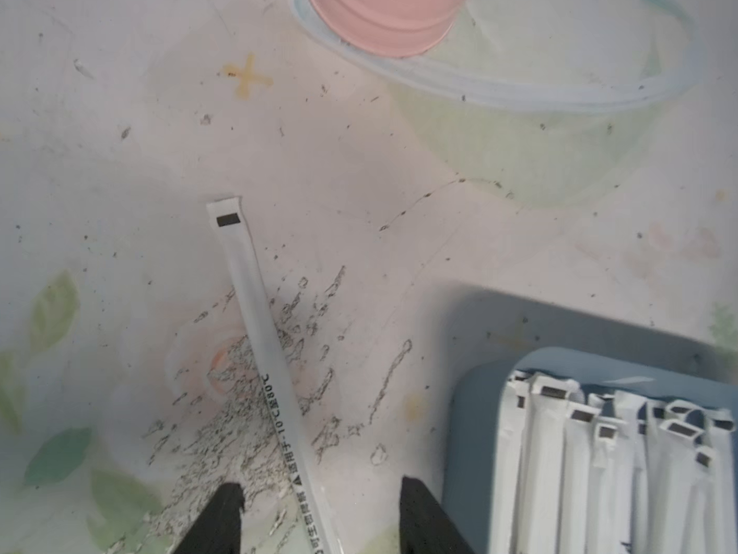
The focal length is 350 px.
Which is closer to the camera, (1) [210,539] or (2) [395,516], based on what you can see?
(1) [210,539]

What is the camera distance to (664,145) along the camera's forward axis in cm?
25.3

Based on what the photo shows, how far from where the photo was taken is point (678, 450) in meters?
0.20

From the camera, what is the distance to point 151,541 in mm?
126

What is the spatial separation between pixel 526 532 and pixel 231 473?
13.2cm

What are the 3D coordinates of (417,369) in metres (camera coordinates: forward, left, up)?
(0.173, -0.021, -0.042)

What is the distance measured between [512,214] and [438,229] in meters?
0.05

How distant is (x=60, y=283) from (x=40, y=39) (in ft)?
0.35

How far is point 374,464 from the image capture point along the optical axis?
159 mm

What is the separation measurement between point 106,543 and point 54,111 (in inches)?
6.72

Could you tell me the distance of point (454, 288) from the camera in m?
0.19

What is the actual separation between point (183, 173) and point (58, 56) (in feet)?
0.24

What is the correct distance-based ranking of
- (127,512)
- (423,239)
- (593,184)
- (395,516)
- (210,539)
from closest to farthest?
(210,539)
(127,512)
(395,516)
(423,239)
(593,184)

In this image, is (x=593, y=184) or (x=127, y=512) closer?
(x=127, y=512)

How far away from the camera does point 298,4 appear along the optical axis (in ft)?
0.61

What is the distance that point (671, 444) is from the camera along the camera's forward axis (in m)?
0.20

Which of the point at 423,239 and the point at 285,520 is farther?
the point at 423,239

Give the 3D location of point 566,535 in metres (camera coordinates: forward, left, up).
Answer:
(0.171, -0.088, -0.110)

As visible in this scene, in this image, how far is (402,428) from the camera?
0.17m

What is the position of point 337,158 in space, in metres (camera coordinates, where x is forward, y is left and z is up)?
(0.178, 0.017, 0.055)

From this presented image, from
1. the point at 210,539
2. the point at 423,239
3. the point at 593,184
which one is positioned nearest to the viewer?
the point at 210,539

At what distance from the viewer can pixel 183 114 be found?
156 millimetres

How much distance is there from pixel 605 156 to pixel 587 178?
0.02m
